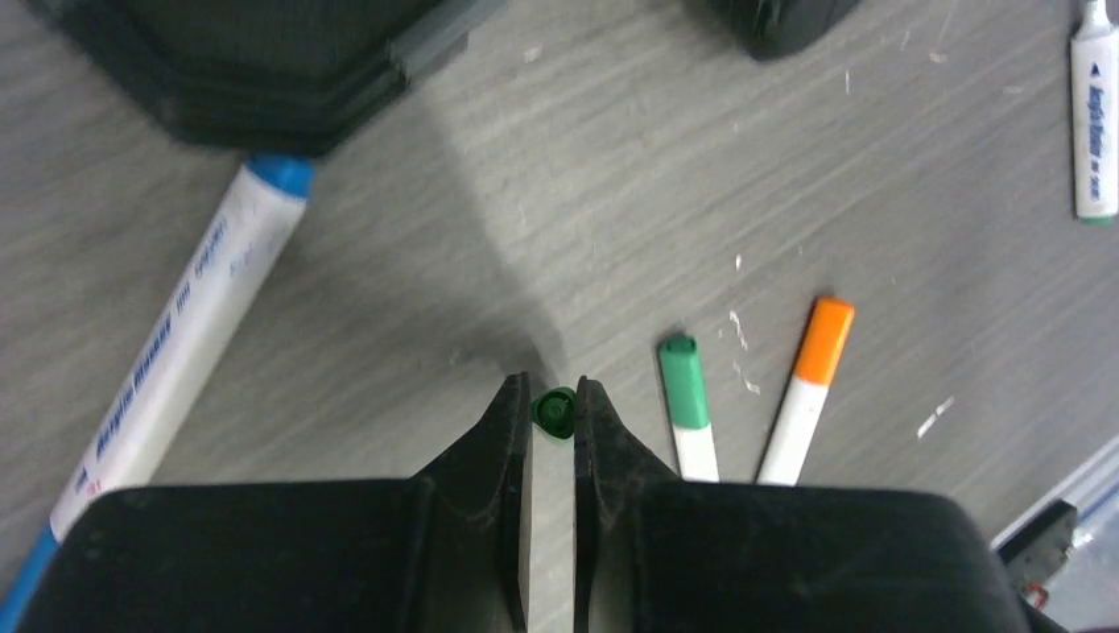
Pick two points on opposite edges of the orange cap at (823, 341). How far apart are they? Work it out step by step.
Physical size ≈ 3.0 cm
Edge pixels: (811, 381), (837, 301)
Size in the image = √((837 - 811)² + (381 - 301)²) = 84 px
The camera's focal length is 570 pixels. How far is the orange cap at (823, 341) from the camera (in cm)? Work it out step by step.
Distance = focal length × physical size / size in the image = 570 × 3.0 / 84 = 20.4 cm
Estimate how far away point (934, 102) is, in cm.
19.2
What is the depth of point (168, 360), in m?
0.11
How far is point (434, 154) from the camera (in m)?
0.13
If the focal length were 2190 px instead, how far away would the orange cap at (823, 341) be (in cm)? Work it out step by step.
Distance = focal length × physical size / size in the image = 2190 × 3.0 / 84 = 78.2 cm
